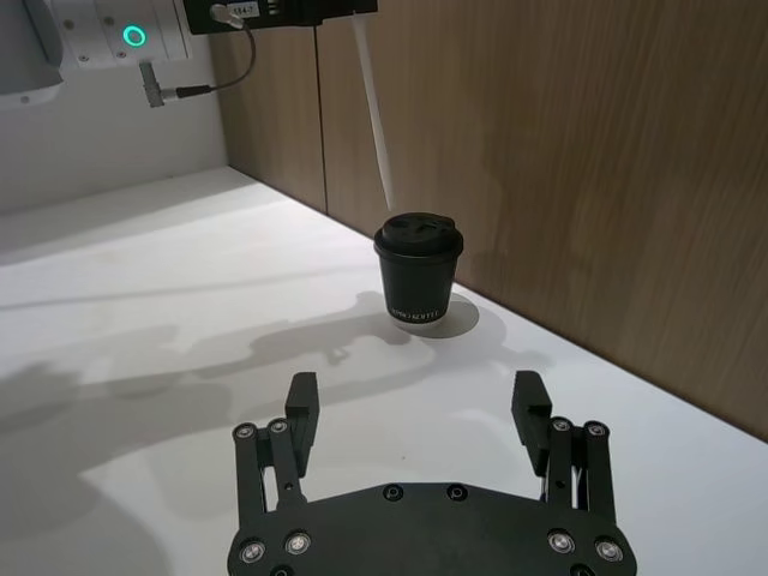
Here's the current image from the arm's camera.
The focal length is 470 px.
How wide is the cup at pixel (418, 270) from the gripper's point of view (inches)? That'd be about 3 in.
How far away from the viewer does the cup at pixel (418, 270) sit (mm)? Depth: 448 mm.
